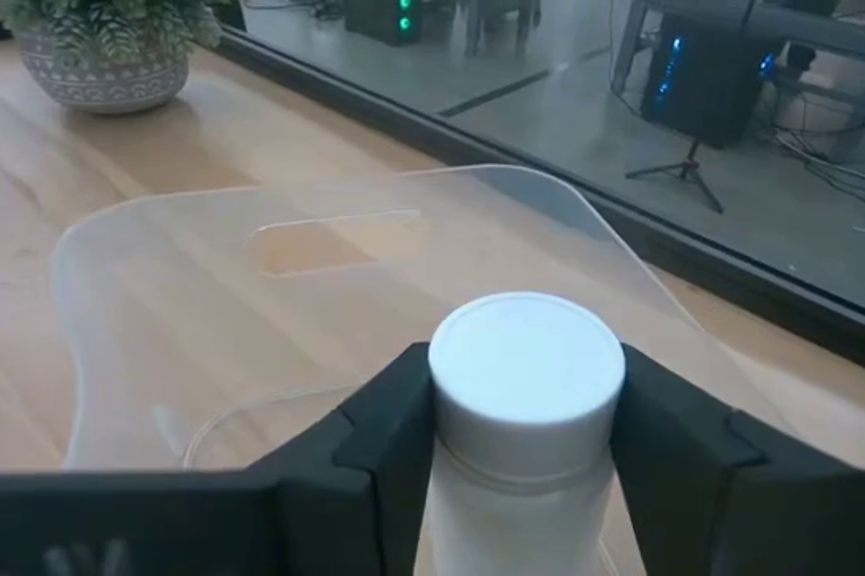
Query: To slide the bushy green potted plant horizontally in the image until it touches the white bottle cap at [526, 354], which way does the bushy green potted plant move, right or left?
[1] right
[2] left
Result: 1
Query: Ranking the objects by how close they appear to the image's bottom edge, closest first, does the white bottle cap at [526, 354] rank above the bushy green potted plant?
[1] yes
[2] no
Result: 1
Query: With equal real widths, which would appear narrower in the image: the bushy green potted plant or the white bottle cap at [526, 354]?
[1] the bushy green potted plant
[2] the white bottle cap
Result: 1
Query: If the bushy green potted plant's image x-coordinate (increasing rightward) were mistakenly reported using the white bottle cap at [526, 354]'s, would the value be too small or too large?
[1] too small
[2] too large
Result: 2
Query: In a depth image where larger numbers mean farther from the camera, which would have the smaller value, the bushy green potted plant or the white bottle cap at [526, 354]?
[1] the bushy green potted plant
[2] the white bottle cap
Result: 2
